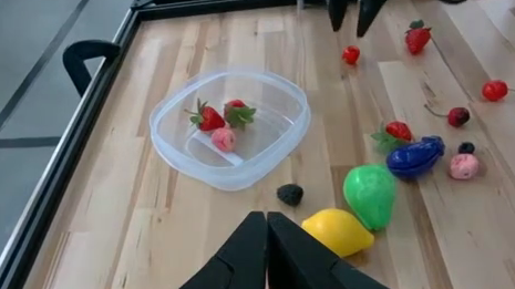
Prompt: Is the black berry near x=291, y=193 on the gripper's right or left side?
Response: Right.

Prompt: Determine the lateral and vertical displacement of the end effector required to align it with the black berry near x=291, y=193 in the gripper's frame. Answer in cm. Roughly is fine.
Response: Right: 5 cm and down: 10 cm.

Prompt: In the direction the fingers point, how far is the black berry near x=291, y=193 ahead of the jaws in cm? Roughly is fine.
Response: 25 cm.

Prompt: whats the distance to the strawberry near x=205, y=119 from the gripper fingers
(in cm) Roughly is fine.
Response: 38 cm.

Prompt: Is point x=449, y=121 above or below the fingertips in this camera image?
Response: Above.

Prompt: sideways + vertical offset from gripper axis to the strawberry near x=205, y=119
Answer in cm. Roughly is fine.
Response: Left: 6 cm and down: 5 cm.

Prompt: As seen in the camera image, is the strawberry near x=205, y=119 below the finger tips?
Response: No.

